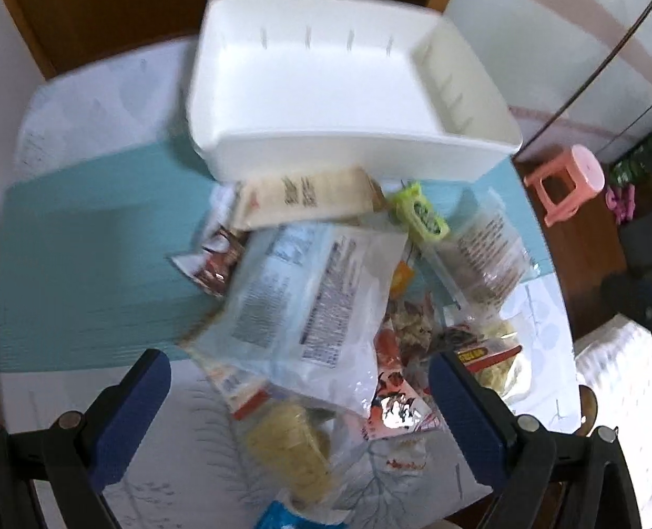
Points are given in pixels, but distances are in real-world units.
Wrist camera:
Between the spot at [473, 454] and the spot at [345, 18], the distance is 450mm.
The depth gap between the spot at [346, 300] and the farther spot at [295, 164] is 49mm.
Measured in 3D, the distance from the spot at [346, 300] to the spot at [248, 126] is 219mm.
